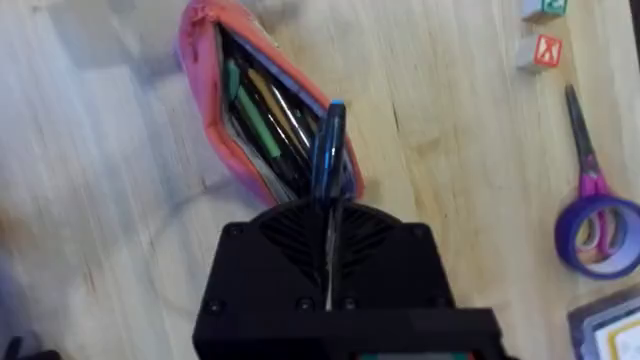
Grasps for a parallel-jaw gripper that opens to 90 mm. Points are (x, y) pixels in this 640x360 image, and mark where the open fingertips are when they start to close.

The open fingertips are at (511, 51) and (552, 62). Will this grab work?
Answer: Yes

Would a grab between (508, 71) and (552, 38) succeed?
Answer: Yes

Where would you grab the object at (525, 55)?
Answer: [[510, 38], [552, 73]]

